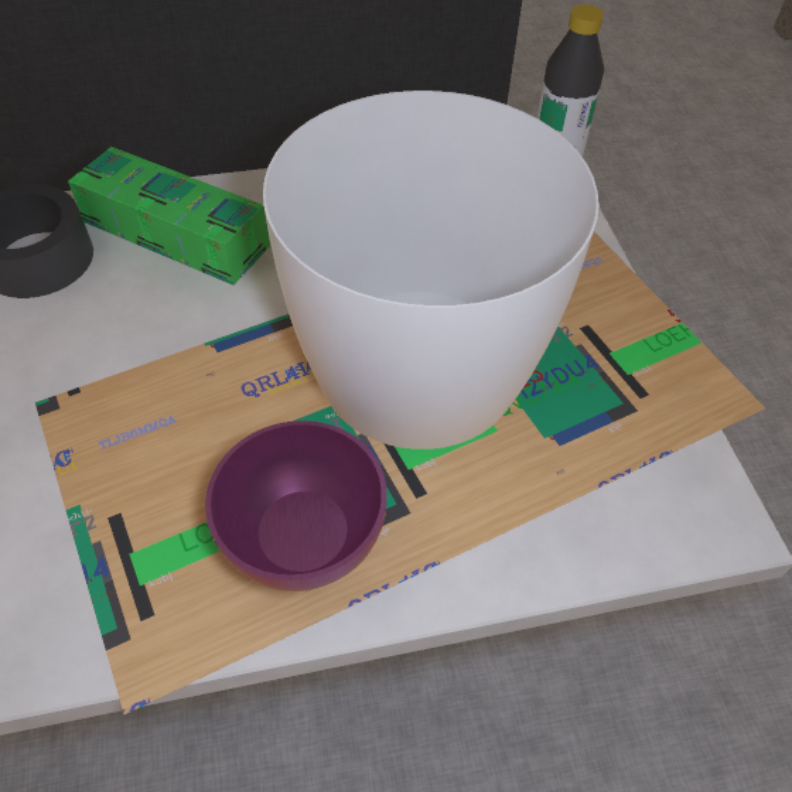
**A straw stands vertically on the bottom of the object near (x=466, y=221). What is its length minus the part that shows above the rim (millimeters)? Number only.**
193

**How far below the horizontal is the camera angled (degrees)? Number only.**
54

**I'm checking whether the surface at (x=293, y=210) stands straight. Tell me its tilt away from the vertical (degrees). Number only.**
4

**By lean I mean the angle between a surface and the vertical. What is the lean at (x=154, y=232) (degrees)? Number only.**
0

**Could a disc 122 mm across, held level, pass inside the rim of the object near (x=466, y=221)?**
Yep

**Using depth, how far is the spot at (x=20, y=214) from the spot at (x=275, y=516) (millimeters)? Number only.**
420

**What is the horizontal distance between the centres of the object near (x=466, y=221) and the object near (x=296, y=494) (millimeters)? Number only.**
187

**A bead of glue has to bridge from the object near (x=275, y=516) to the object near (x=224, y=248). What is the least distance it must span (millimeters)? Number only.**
210

